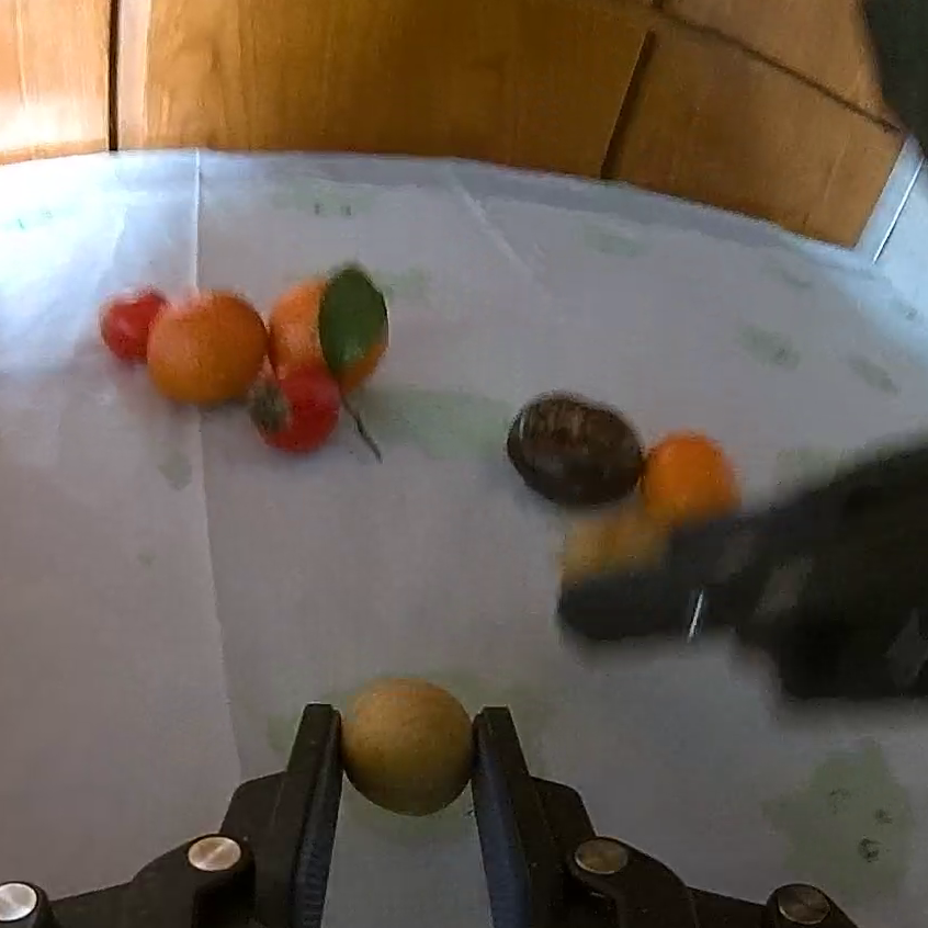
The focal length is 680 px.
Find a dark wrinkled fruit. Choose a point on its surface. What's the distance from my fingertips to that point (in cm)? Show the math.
Where the fingertips would meet: at (401, 723), depth ≈ 13.1 cm
Dark wrinkled fruit: at (575, 453), depth ≈ 20.5 cm
Ahead = object depth − fingertip depth = 20.5 − 13.1 = 7.4 cm
Right of the fingertips ≈ 5.4 cm
Down from the fingertips ≈ -6.4 cm
Straight-line distance = √(ahead² + right² + down²) = √(7.4² + 5.4² + (-6.4)²) = 11.2 cm
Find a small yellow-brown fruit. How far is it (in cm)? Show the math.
Position in the image: (405, 731)
Edges: (406, 678), (406, 814)
Span in the image = 814 − 678 = 136 px
True span ≈ 2.3 cm
Distance = focal length × true span / span in the image = 680 × 2.3 / 136 = 11.5 cm
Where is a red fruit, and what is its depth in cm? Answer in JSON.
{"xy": [124, 319], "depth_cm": 21.2}
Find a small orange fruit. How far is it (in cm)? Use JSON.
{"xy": [210, 344], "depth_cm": 19.7}
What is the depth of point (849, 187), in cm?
53.1
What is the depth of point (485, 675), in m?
0.168
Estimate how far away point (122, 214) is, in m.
0.301
